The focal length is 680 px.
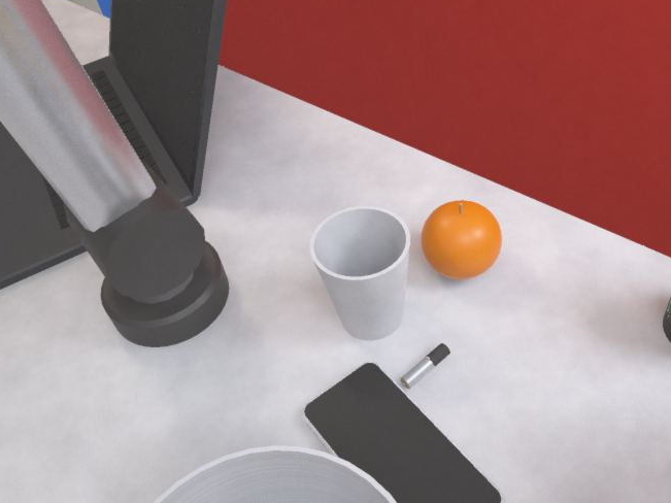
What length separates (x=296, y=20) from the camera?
1209 mm

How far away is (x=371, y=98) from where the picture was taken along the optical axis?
120.4 centimetres

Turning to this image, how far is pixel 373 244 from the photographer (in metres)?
0.542

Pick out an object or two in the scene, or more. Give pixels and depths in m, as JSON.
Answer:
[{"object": "laptop", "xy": [144, 100], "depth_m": 0.775}, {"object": "phone", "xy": [398, 444], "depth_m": 0.474}, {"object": "cup", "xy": [363, 255], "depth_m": 0.550}]

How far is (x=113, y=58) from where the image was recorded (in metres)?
0.870

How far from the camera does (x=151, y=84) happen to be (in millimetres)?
748

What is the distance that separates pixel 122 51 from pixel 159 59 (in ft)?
0.478

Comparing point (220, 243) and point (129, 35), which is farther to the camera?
point (129, 35)

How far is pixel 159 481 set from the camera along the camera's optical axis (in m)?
0.489

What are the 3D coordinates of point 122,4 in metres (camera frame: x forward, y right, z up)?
(0.807, -0.251, 0.290)

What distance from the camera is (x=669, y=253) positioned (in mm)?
967

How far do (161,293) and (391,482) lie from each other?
22.4 cm

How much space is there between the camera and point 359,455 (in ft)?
1.550

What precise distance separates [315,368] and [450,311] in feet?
0.389

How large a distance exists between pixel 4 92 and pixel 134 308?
0.213 m

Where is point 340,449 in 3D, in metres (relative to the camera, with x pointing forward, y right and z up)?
(0.477, 0.004, -0.139)
